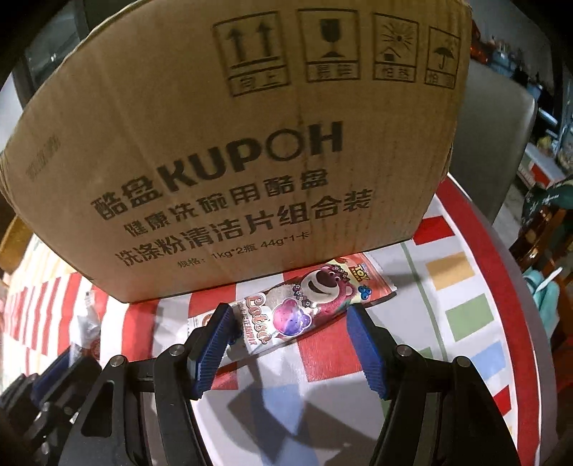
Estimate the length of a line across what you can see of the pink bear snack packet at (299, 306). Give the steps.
Actual size ≈ 3.2 cm
Edges: (288, 280), (310, 331)
Size in pixels = √((310 - 288)² + (331 - 280)²) = 56 px
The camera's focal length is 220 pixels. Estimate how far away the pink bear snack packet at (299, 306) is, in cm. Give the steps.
Depth = focal length × actual size / size in pixels = 220 × 3.2 / 56 = 12.6 cm
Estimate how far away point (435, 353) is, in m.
0.095
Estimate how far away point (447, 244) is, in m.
0.130
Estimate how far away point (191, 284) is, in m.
0.127
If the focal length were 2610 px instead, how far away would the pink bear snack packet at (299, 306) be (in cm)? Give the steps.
Depth = focal length × actual size / size in pixels = 2610 × 3.2 / 56 = 149.1 cm
